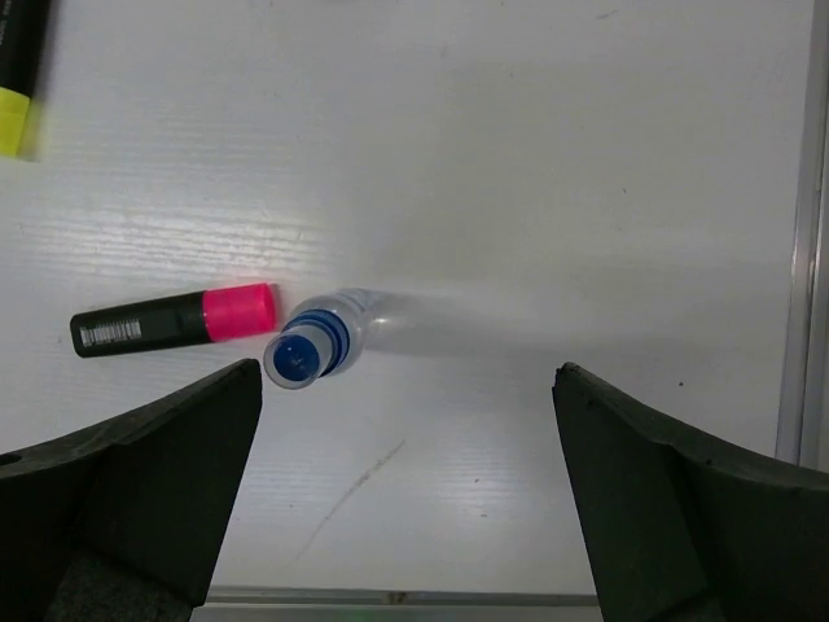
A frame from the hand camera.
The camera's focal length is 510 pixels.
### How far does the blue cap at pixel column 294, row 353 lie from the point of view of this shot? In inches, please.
5.8 in

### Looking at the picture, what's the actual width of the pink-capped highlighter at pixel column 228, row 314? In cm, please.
2.5 cm

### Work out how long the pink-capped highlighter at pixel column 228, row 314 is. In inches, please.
4.2 in

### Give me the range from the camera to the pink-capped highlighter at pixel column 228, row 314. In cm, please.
25.6 cm

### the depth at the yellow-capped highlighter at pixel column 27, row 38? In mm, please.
251 mm

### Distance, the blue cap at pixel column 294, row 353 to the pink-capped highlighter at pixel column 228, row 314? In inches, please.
4.9 in

